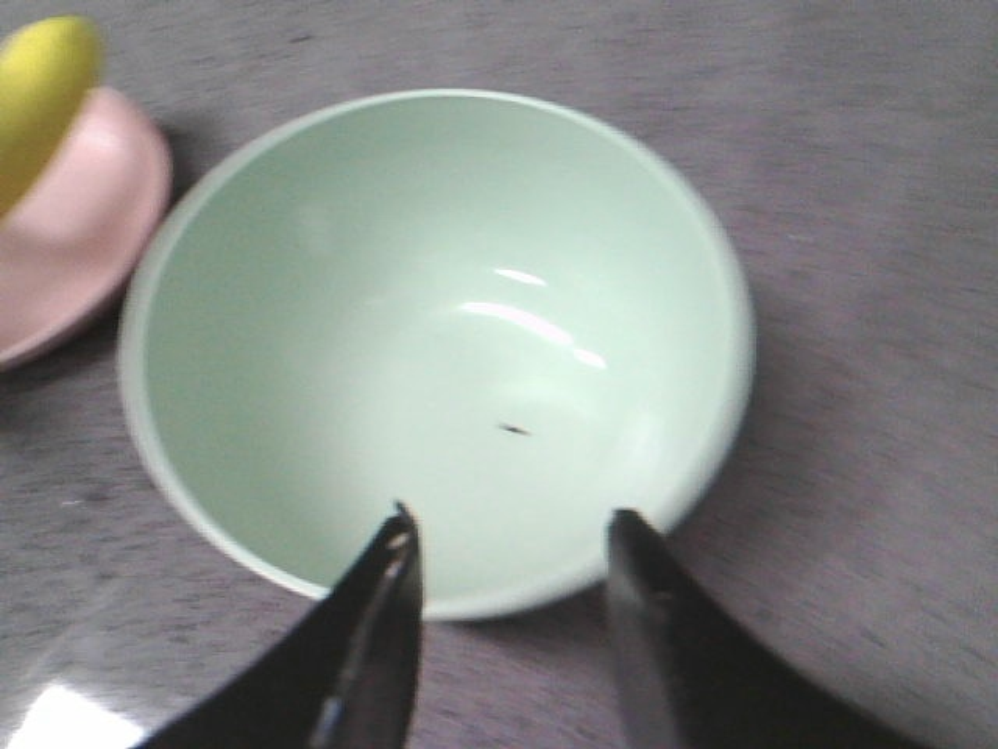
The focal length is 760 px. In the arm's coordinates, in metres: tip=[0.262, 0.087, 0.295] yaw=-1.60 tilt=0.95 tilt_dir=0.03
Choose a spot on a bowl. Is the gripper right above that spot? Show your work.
Bowl: at (459, 305)
Where the gripper would land: (553, 734)
Offset right in the picture ≈ -0.031 m
Offset up in the picture ≈ 0.169 m
Picture right, in the arm's axes = (cos(yaw), sin(yaw)) = (cos(-1.60), sin(-1.60)) = (-0.029, -1.000)
Picture up, in the arm's axes = (-sin(yaw), cos(yaw)) = (1.000, -0.029)
Move = offset right · picture right + offset up · picture up = -0.031 · (-0.029, -1.000) + 0.169 · (1.000, -0.029) = (0.170, 0.026) m
Target = tip + move = (0.262, 0.087) + (0.170, 0.026) = (0.432, 0.113) m
Length of the move = √(0.170² + 0.026²) = 0.172 m
Lined up (within 0.02 m)? 0.172 ≥ 0.02, so no
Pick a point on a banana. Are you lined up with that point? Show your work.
Banana: at (50, 58)
Where the gripper would land: (553, 734)
Offset right in the picture ≈ -0.170 m
Offset up in the picture ≈ 0.218 m
Picture right, in the arm's axes = (cos(yaw), sin(yaw)) = (cos(-1.60), sin(-1.60)) = (-0.029, -1.000)
Picture up, in the arm's axes = (-sin(yaw), cos(yaw)) = (1.000, -0.029)
Move = offset right · picture right + offset up · picture up = -0.170 · (-0.029, -1.000) + 0.218 · (1.000, -0.029) = (0.223, 0.164) m
Target = tip + move = (0.262, 0.087) + (0.223, 0.164) = (0.485, 0.251) m
Length of the move = √(0.223² + 0.164²) = 0.277 m
Lined up (within 0.02 m)? 0.277 ≥ 0.02, so no
